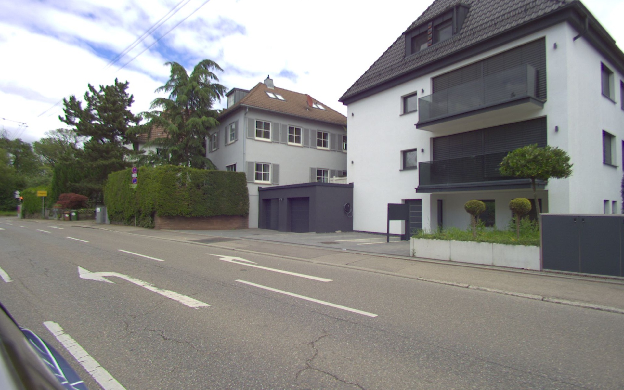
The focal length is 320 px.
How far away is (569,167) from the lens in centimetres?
831

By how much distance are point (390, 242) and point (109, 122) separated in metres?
28.1

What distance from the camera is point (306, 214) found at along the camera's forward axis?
1798 cm

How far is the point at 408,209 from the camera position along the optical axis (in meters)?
13.4

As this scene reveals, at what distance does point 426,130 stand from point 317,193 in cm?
598

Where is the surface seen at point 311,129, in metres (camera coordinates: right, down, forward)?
(0.30, -4.89, 25.21)

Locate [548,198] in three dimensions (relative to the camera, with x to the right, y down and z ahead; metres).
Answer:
(8.63, 0.15, 11.59)

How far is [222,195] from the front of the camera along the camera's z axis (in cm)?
2030

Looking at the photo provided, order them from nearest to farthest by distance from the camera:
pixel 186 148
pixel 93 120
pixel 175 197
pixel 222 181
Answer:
1. pixel 175 197
2. pixel 222 181
3. pixel 186 148
4. pixel 93 120

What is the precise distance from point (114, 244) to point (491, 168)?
46.2 ft

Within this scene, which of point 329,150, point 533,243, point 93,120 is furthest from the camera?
point 93,120

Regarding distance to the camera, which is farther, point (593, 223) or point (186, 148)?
point (186, 148)

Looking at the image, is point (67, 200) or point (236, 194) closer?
point (236, 194)

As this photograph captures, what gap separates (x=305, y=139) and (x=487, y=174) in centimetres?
1462

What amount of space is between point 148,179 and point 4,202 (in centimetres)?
7107

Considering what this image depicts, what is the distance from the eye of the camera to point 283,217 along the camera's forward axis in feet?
63.8

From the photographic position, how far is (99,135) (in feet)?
98.2

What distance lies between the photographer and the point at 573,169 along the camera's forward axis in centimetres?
830

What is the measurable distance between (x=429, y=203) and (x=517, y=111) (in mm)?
4751

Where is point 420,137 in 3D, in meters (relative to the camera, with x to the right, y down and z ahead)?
(5.14, -2.46, 14.68)

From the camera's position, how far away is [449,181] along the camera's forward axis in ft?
40.6

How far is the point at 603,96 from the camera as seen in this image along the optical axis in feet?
40.1

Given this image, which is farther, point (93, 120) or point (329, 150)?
point (93, 120)
